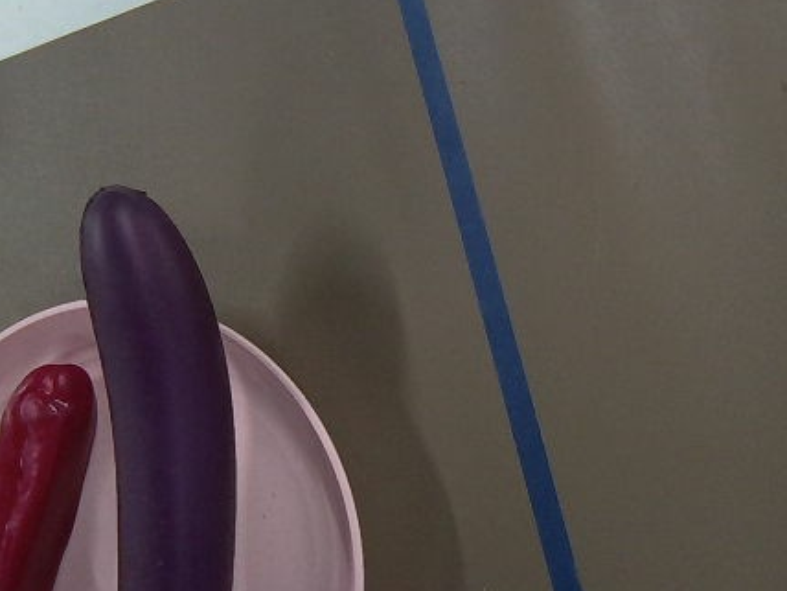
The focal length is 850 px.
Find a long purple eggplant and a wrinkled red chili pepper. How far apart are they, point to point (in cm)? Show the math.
Long purple eggplant: at (155, 323), depth ≈ 25.6 cm
Wrinkled red chili pepper: at (11, 525), depth ≈ 32.3 cm
Offset in the image plane ≈ 11.1 cm
Depth offset = 32.3 − 25.6 = 6.7 cm
Straight-line distance = √(offset in the image plane² + depth offset²) = √(11.1² + 6.7²) = 13.0 cm
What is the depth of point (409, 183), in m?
0.331
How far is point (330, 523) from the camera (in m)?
0.320
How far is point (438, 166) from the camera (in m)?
0.329
